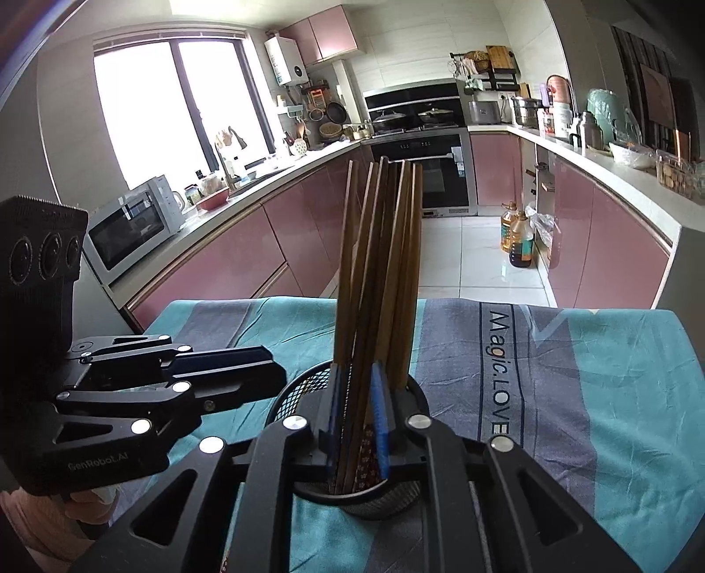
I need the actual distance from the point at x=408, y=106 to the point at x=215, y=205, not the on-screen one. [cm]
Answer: The distance is about 194.7 centimetres.
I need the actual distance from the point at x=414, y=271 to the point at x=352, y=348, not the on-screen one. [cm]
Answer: The distance is about 5.1 centimetres.
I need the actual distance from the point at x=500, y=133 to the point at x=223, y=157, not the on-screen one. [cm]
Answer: The distance is about 198.8 centimetres.
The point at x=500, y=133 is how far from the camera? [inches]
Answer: It's roughly 60.9 inches from the lens.
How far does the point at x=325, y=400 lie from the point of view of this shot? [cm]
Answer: The camera is 9.2 centimetres from the point at x=325, y=400.
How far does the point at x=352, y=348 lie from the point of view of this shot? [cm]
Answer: That's 14.0 centimetres.
